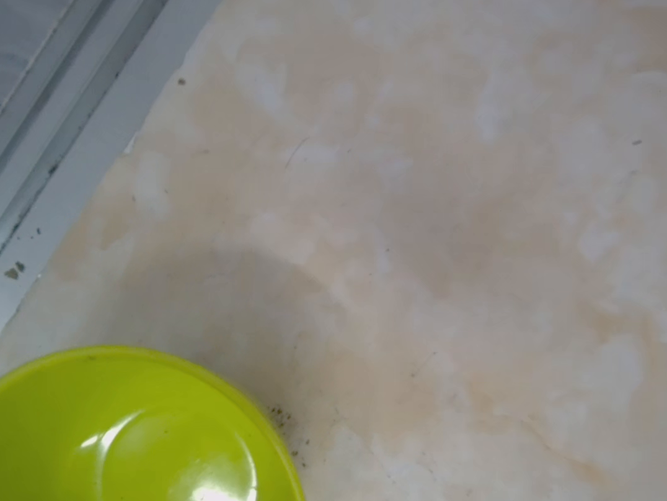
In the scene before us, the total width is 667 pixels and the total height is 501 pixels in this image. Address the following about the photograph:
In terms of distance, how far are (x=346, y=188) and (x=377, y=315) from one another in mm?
50

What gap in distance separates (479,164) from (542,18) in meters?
0.061

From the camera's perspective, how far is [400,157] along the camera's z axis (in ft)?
0.568

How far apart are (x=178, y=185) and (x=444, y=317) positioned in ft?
0.390

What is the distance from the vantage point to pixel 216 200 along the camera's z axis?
0.578 feet

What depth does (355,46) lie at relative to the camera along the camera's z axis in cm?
17.9

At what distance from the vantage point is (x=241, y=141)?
17.8 cm

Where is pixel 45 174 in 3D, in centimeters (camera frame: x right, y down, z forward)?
(-12.0, -2.8, 19.1)

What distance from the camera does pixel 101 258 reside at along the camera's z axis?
177mm

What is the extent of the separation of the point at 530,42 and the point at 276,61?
0.340 feet

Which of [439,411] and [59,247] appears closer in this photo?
[439,411]

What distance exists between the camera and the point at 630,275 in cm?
16.2

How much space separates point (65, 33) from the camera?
0.654ft

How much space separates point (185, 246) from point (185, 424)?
66 mm

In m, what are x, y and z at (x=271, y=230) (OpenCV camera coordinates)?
(-0.024, -0.006, 0.173)

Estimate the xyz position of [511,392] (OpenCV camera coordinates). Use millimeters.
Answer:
(74, 55, 160)

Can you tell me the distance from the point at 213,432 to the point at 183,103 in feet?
0.407

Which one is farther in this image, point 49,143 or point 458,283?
point 49,143

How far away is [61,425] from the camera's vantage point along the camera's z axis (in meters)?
0.150

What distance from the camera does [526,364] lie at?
0.161 metres
